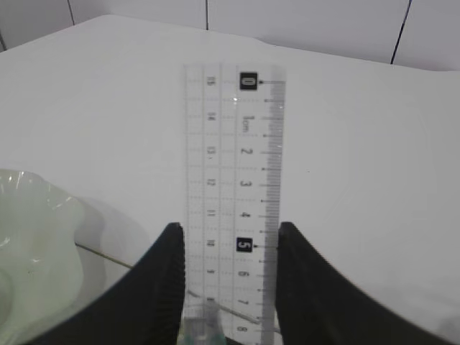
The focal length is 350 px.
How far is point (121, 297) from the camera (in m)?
0.075
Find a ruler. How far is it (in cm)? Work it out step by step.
Position in the image: (233, 100)
Opposite edges: (186, 203), (279, 204)
Size in the image = √((279 − 186)² + (204 − 203)²) = 93 px
Actual size ≈ 3.0 cm
Depth = focal length × actual size ÷ size in the image = 350 × 3.0 ÷ 93 = 11.3 cm
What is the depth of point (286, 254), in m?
0.096
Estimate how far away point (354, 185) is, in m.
0.391
